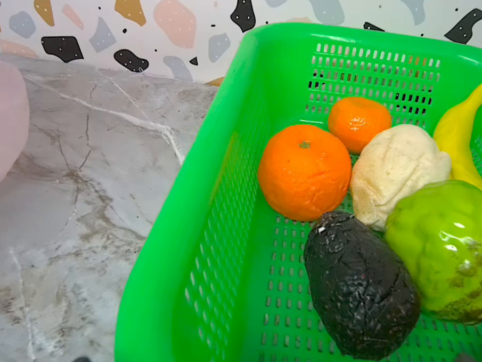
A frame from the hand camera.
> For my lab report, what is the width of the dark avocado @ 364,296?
2.0 inches
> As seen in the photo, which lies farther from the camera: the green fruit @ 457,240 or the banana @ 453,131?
That's the banana.
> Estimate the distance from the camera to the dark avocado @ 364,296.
That's 7.0 inches.
